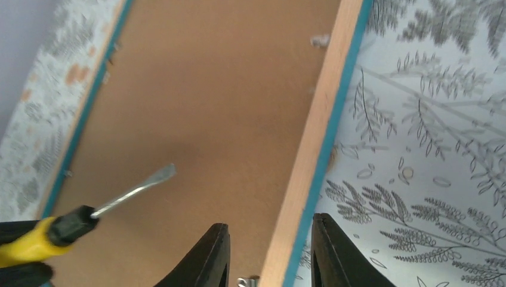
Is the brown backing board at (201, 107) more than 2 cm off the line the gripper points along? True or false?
true
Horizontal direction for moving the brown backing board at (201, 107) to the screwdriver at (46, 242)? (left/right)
left
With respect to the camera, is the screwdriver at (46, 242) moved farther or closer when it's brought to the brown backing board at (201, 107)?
farther
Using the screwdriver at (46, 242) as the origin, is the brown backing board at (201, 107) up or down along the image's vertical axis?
up
